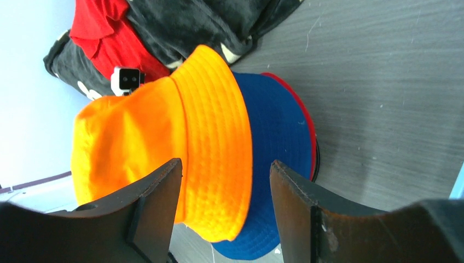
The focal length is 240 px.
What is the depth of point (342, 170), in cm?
31.2
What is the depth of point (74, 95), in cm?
73.4
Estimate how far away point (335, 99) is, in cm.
33.4
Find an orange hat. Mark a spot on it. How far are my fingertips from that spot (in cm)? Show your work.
Where the fingertips would meet: at (224, 163), depth: about 14.9 cm
Orange hat: at (181, 119), depth: about 20.0 cm
Forward = object depth - fingertip depth = 20.0 - 14.9 = 5.1 cm
Right of the fingertips: about -3.7 cm
Down from the fingertips: about -3.1 cm
Distance = sqrt(forward^2 + right^2 + down^2) = sqrt(5.1^2 + (-3.7)^2 + (-3.1)^2) = 7.0 cm
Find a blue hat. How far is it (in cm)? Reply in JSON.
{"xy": [280, 123], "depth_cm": 25.2}
